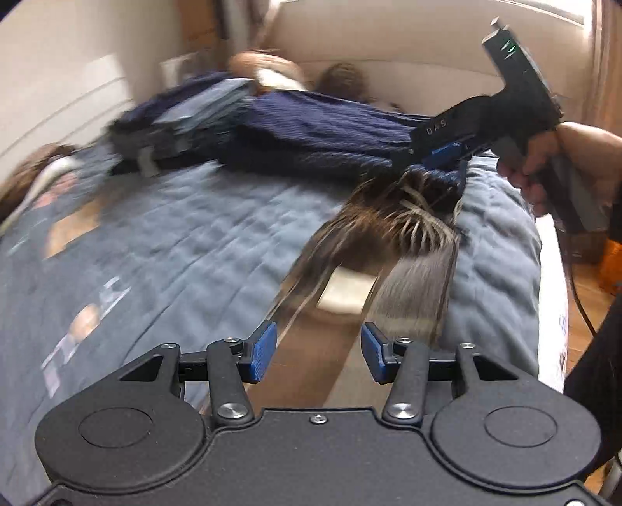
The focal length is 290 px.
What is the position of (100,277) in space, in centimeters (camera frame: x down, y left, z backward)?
(3.3, 35.8, -38.1)

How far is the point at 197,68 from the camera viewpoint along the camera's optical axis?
4.666 feet

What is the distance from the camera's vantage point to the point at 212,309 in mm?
310

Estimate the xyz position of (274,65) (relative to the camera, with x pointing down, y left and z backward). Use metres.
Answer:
(-0.862, 0.198, -1.091)

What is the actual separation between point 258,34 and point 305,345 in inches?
64.77

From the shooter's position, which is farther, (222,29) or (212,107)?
(222,29)

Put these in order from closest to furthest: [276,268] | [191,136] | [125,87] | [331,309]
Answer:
[331,309]
[276,268]
[191,136]
[125,87]

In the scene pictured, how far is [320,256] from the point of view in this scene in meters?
0.32

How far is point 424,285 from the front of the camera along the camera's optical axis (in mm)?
276

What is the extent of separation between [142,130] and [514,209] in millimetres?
747

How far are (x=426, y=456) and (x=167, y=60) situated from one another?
212.8 centimetres

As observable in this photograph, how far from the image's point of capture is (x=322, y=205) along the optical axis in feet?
1.33

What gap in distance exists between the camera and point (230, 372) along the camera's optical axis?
0.260 ft

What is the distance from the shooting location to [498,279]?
0.891ft

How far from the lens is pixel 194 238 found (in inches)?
16.10

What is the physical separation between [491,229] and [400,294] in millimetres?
165

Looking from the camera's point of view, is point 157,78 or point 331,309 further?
point 157,78

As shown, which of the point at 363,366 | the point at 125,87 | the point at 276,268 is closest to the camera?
the point at 363,366

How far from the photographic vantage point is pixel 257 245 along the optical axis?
373 millimetres

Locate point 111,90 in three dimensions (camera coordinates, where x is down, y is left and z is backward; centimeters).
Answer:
(-98.0, 121.5, -116.8)

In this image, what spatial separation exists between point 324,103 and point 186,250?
40.8cm

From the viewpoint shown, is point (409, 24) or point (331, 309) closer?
point (331, 309)

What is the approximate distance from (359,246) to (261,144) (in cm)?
29.2
